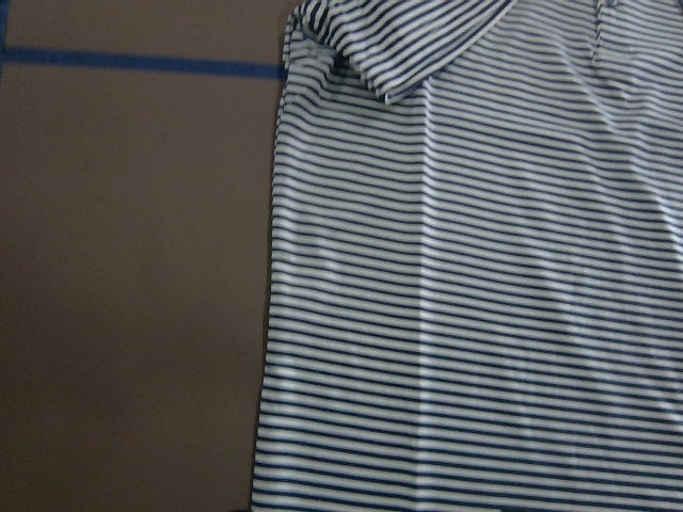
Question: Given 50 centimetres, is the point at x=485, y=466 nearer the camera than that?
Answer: Yep

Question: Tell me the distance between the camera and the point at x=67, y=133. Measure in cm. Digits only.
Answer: 26.0

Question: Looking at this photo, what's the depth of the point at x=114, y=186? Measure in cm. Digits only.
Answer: 25.9

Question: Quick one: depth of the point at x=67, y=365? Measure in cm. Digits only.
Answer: 23.8

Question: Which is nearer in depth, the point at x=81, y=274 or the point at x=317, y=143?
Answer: point at x=81, y=274

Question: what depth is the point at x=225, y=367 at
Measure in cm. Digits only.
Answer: 25.1

